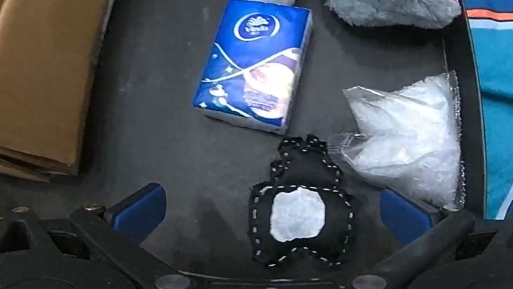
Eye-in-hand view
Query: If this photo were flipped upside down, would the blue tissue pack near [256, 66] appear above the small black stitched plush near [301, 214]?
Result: No.
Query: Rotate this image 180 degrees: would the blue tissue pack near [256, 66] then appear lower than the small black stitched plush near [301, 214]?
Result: Yes.
